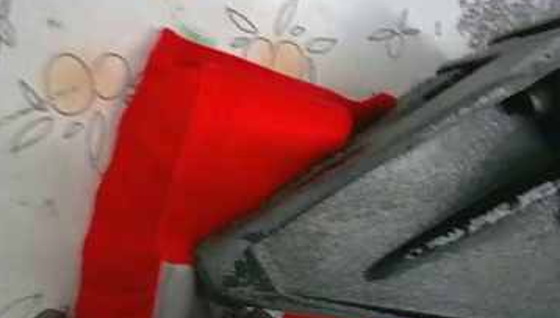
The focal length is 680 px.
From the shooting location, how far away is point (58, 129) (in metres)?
0.139

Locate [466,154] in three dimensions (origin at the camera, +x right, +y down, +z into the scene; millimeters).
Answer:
(37, 0, 148)

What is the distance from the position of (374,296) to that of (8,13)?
3.73 inches

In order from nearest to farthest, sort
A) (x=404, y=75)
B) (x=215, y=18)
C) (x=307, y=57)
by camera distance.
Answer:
(x=215, y=18) < (x=307, y=57) < (x=404, y=75)

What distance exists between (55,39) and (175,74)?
0.085 ft

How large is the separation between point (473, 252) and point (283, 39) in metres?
0.070

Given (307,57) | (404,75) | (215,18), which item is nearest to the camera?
(215,18)

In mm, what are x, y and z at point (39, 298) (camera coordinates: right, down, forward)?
(-52, 30, 139)

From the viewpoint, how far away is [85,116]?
0.143m

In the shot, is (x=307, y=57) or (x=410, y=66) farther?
(x=410, y=66)

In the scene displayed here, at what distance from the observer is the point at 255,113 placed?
0.473 ft

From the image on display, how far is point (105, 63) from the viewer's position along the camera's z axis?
0.145 m

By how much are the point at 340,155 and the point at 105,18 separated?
2.31 inches

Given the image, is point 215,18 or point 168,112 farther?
point 215,18

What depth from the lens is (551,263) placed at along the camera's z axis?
0.152m

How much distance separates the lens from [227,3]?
166 mm

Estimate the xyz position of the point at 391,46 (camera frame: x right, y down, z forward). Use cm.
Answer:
(3.0, -3.1, 20.7)

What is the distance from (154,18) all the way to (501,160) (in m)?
0.079

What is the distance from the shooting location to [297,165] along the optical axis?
0.153m

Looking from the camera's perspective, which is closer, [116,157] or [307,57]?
[116,157]

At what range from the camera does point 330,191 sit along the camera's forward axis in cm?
14.4

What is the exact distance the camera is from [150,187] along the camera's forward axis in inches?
5.57

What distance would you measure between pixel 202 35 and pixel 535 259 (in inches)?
3.45
